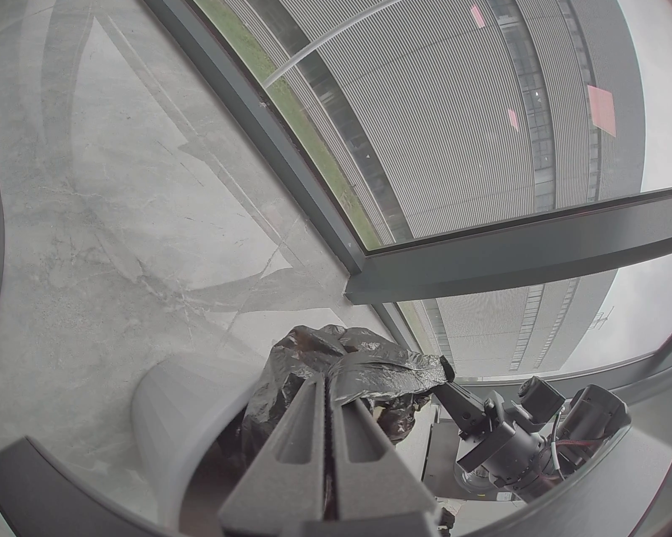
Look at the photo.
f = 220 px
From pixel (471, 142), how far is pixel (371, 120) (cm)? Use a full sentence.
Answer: A string stretched from pixel (471, 142) to pixel (371, 120) would measure 19.6 cm.
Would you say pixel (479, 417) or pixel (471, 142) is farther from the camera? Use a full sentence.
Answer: Of pixel (479, 417) and pixel (471, 142), the more remote from the camera is pixel (471, 142).
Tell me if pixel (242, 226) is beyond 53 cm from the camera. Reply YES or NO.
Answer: NO.
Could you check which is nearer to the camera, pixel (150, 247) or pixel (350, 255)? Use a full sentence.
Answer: The nearer to the camera, of pixel (150, 247) and pixel (350, 255), is pixel (150, 247).
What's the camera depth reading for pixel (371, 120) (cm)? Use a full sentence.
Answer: In this image, the depth of pixel (371, 120) is roughly 36.0 cm.
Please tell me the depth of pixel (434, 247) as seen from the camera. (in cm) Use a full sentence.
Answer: Pixel (434, 247) appears at a camera distance of 53.8 cm.
